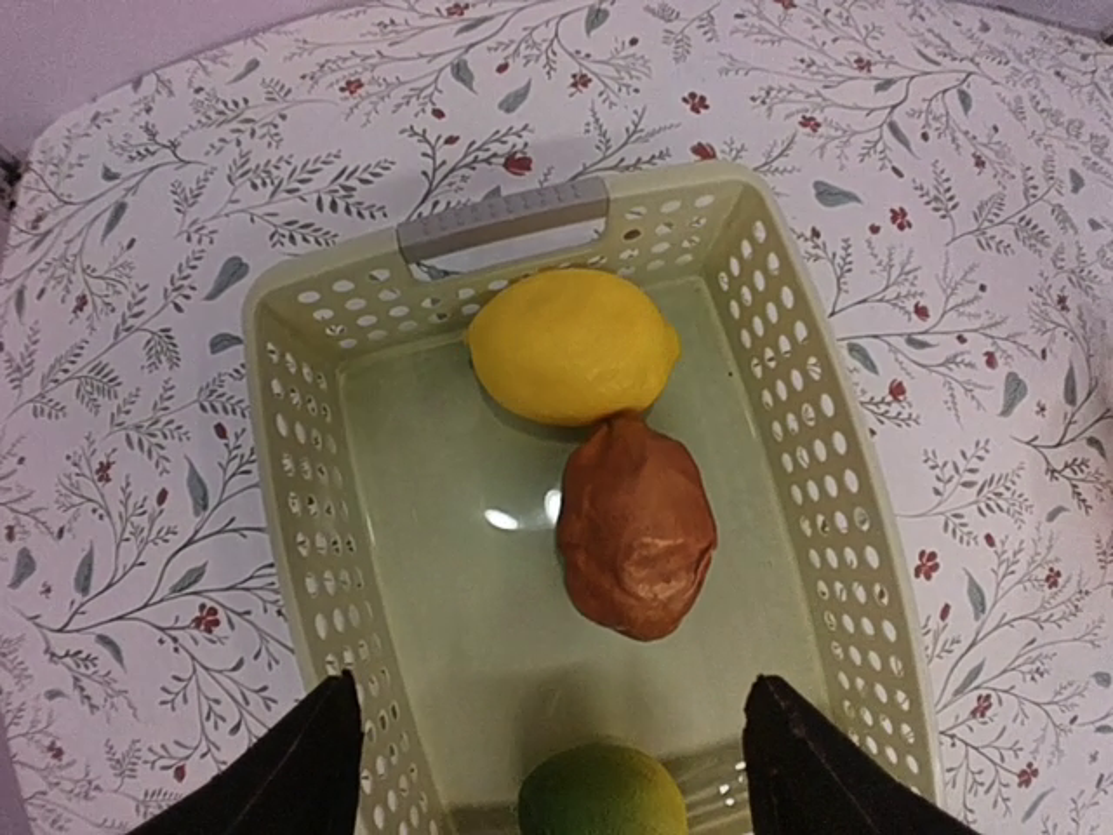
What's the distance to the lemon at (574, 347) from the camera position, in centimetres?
22.3 cm
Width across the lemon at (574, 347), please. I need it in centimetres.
7.9 cm
